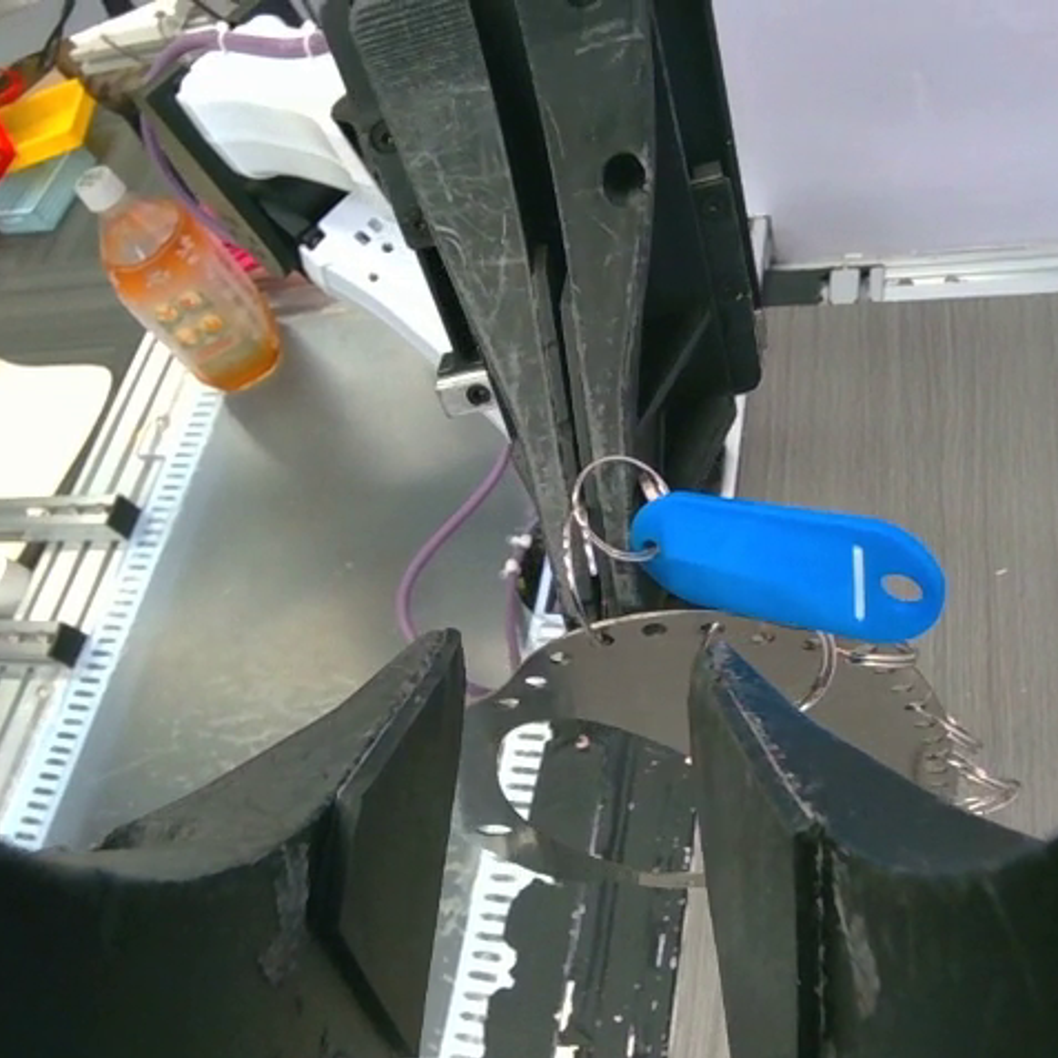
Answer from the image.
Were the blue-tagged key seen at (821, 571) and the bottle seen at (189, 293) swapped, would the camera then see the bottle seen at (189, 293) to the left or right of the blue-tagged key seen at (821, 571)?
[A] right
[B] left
[A] right
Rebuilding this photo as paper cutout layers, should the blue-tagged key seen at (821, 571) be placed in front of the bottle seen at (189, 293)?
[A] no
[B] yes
[B] yes
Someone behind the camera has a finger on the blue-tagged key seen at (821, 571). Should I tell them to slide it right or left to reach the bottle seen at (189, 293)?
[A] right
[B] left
[B] left
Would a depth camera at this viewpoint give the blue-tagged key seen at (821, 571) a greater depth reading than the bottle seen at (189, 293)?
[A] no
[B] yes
[A] no
